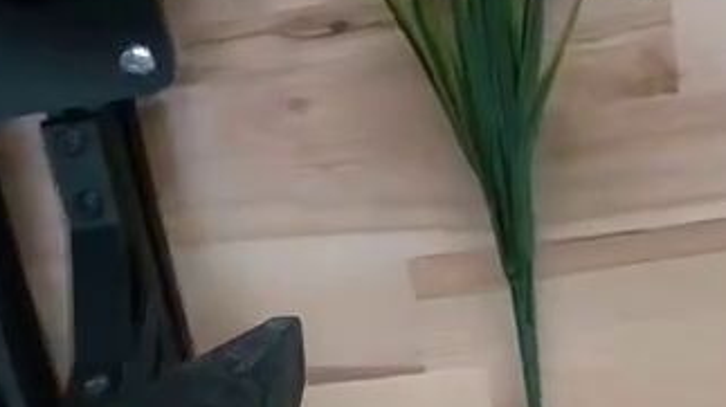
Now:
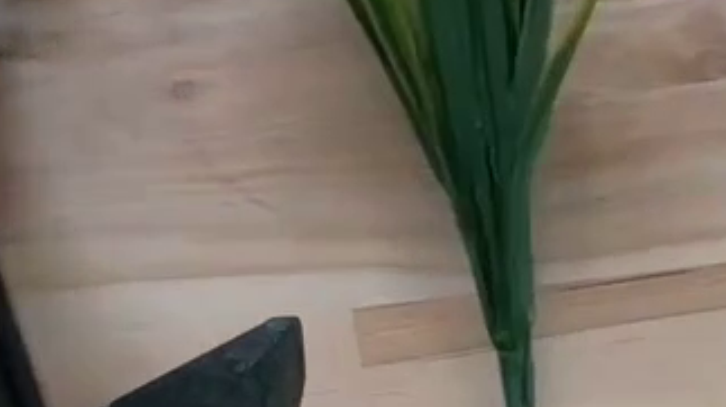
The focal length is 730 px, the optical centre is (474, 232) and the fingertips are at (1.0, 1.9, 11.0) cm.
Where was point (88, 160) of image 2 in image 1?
[231, 152]
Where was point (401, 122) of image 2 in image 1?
[444, 126]
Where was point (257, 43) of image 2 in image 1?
[348, 73]
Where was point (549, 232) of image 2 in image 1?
[545, 203]
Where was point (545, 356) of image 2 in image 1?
[544, 293]
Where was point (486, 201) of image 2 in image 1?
[501, 182]
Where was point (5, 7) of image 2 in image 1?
[184, 50]
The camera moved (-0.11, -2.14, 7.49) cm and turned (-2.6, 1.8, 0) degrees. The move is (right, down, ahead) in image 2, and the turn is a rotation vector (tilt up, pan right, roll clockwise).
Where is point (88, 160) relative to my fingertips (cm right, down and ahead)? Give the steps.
Match in image 1: (231, 152)
Lens distortion: small
Corrected for the turn = (231, 152) rotated by (2.6, -1.8, 0) degrees = (204, 117)
Shift in x = 204 − 88 = 116 px
Pixels from centre = 204 − 474 = -270 px
Depth = (focal length × move right − pixels from centre × move ahead) ÷ shift = (730 × (-0.11) − (-270) × 7.49) ÷ 116 = (-80.3 − (-2022.3)) ÷ 116 = 1942 ÷ 116 = 16.7 cm
Right of the camera = (x − centre x) × depth ÷ focal length = (88 − 474) × 16.7 ÷ 730 = -8.8 cm
Down from the camera = (y − centre y) × depth ÷ focal length = (160 − 232) × 16.7 ÷ 730 = -1.6 cm
From the fingertips = (right, down, depth) − fingertips = (-8.8, -1.6, 16.7) − (1.0, 1.9, 11.0) = (-9.8, -3.5, 5.7) cm
If I closed now, would that point be between the fingertips? no
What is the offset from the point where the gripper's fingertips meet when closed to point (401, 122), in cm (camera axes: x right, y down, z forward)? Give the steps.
Match in image 1: (444, 126)
Lens distortion: small
Corrected for the turn = (444, 126) rotated by (2.6, -1.8, 0) degrees = (421, 92)
Shift in y = 92 − 122 = -30 px
Pixels from centre = 92 − 232 = -140 px
Depth = (focal length × move down − pixels from centre × move ahead) ÷ shift = (730 × (-2.14) − (-140) × 7.49) ÷ (-30) = (-1562.2 − (-1048.6)) ÷ (-30) = -513.6 ÷ (-30) = 17.1 cm
Right of the camera = (x − centre x) × depth ÷ focal length = (401 − 474) × 17.1 ÷ 730 = -1.7 cm
Down from the camera = (y − centre y) × depth ÷ focal length = (122 − 232) × 17.1 ÷ 730 = -2.6 cm
From the fingertips = (right, down, depth) − fingertips = (-1.7, -2.6, 17.1) − (1.0, 1.9, 11.0) = (-2.7, -4.5, 6.1) cm
If I closed now, would that point be between the fingertips? no
